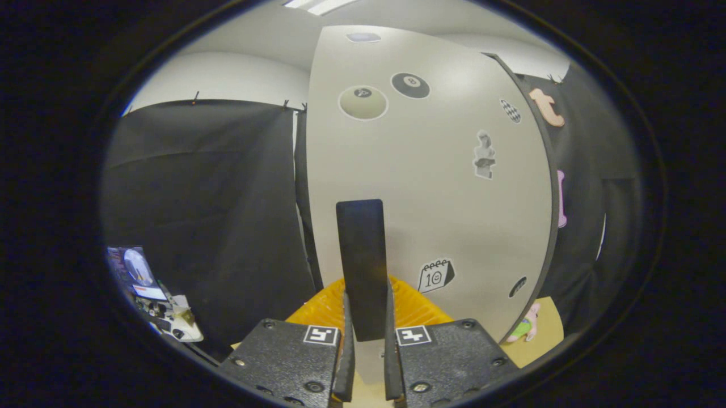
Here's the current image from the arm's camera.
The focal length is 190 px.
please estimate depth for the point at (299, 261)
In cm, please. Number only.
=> 120.5
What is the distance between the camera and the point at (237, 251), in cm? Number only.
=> 85.6
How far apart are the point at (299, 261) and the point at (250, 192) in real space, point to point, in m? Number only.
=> 0.632
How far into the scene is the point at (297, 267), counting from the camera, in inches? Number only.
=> 46.6
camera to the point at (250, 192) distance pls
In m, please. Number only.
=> 0.952
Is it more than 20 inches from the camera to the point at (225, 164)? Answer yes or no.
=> yes
